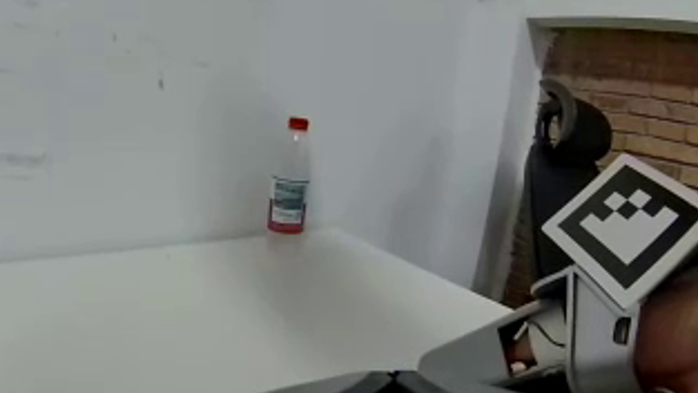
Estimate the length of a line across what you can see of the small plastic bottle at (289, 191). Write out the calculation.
Physical size: about 20.1 cm
Opposite edges: (285, 234), (296, 116)
Apparent size = sqrt((296 - 285)^2 + (234 - 116)^2) = 119 px
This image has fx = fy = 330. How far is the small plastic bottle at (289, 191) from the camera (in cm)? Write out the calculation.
Depth = focal length * physical size / apparent size = 330 * 20.1 / 119 = 55.7 cm
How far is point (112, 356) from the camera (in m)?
0.254
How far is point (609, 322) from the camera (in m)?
0.130
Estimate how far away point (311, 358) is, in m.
0.336
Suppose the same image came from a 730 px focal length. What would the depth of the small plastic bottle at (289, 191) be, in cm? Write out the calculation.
Depth = focal length * physical size / apparent size = 730 * 20.1 / 119 = 123.3 cm
